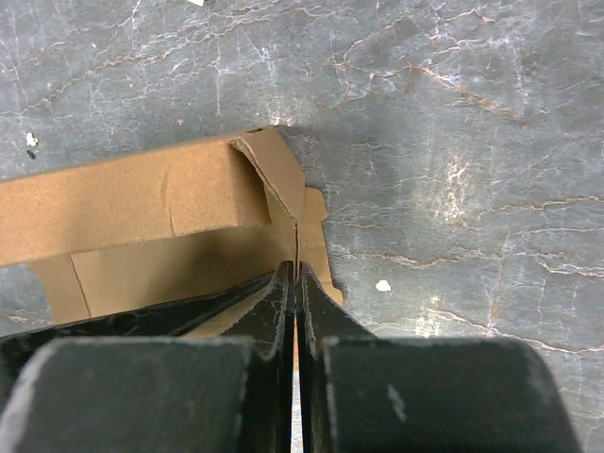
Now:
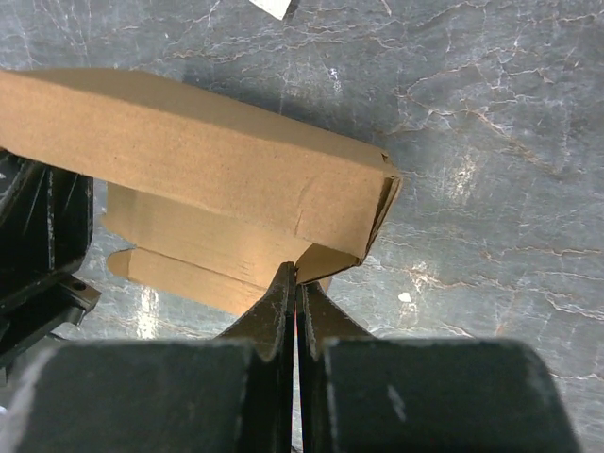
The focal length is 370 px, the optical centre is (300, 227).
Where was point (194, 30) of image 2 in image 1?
[120, 35]
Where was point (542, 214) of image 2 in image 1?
[512, 167]
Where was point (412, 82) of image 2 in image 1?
[347, 47]
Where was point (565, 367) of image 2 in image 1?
[575, 339]
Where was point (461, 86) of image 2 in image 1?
[398, 42]
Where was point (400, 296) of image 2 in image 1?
[378, 286]
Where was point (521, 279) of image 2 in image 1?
[505, 244]
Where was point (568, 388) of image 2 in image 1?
[584, 363]
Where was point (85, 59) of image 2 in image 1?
[18, 84]
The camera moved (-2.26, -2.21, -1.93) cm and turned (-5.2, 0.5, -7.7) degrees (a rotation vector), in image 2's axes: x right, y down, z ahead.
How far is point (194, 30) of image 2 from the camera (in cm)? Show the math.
Same point in image 1: (120, 35)
Lens distortion: small
With the camera's turn undone = (120, 35) rotated by (5.2, -0.5, 7.7) degrees = (137, -35)
Shift in y = -35 - 30 = -65 px
Pixels from centre = -35 - 227 = -262 px
Depth = (focal length * move down - pixels from centre * move ahead) / shift = (370 * (-2.21) - (-262) * (-1.93)) / (-65) = (-817.7 - 505.66) / (-65) = -1323.36 / (-65) = 20.4 cm
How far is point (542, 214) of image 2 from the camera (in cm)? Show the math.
Same point in image 1: (512, 167)
Lens distortion: small
With the camera's turn undone = (512, 167) rotated by (5.2, -0.5, 7.7) degrees = (519, 162)
Shift in y = 162 - 214 = -52 px
Pixels from centre = 162 - 227 = -65 px
Depth = (focal length * move down - pixels from centre * move ahead) / shift = (370 * (-2.21) - (-65) * (-1.93)) / (-52) = (-817.7 - 125.45) / (-52) = -943.15 / (-52) = 18.1 cm
